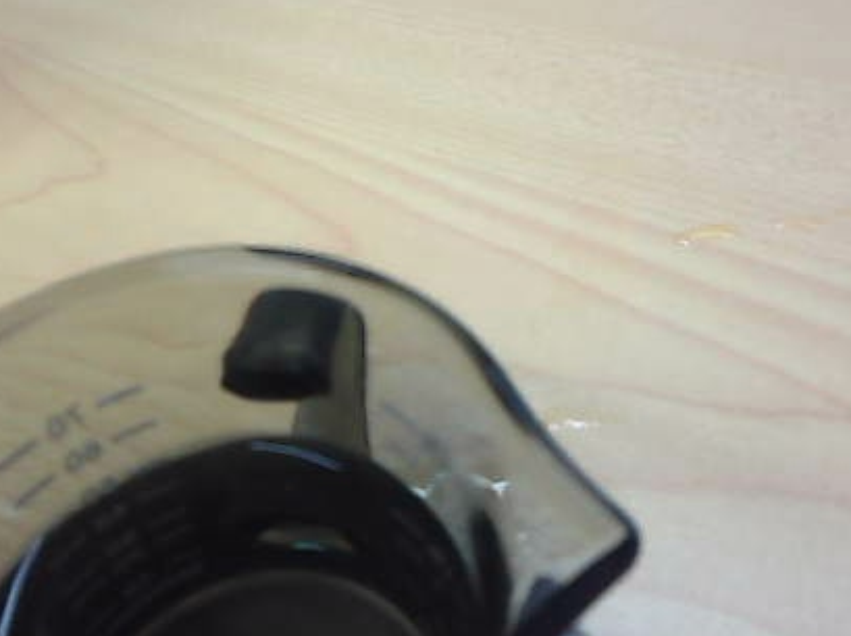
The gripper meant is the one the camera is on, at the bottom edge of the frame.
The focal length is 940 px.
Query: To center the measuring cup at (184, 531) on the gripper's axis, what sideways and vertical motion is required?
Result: left: 0.9cm; down: 2.7cm
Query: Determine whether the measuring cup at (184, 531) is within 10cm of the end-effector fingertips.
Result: yes
